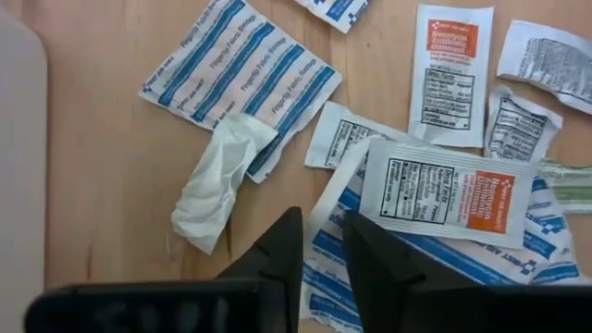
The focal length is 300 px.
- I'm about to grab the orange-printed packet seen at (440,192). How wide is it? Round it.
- 4 centimeters
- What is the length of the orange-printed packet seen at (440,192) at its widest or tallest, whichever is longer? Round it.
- 7 centimeters
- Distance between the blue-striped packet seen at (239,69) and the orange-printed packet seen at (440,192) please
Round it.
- 10 centimeters
